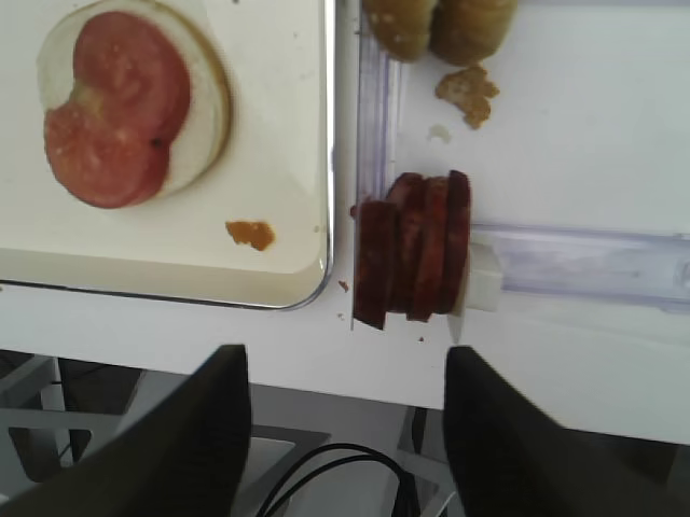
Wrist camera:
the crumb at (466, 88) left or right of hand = right
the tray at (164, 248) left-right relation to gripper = left
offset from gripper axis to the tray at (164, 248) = left 3.8 inches, down 1.3 inches
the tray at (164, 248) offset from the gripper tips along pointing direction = 6.4 inches
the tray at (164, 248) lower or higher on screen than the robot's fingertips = higher
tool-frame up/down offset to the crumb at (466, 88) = up 2.0 inches
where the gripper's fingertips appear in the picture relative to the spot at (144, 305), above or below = below
